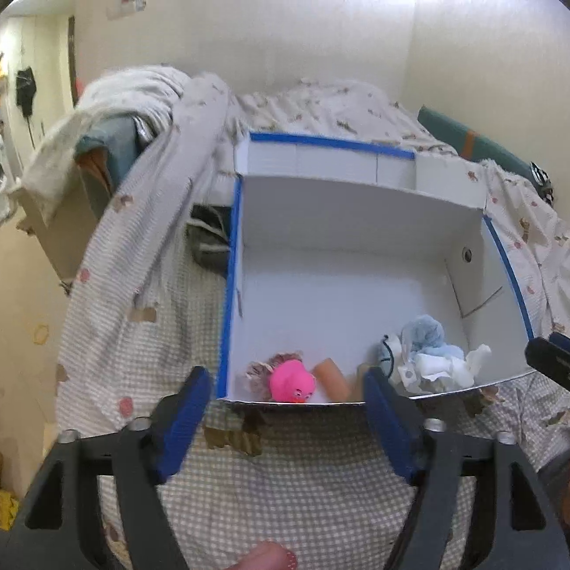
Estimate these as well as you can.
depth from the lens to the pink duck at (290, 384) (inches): 9.7
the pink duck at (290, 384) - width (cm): 4.6
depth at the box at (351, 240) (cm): 36.6
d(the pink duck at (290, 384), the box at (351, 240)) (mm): 219
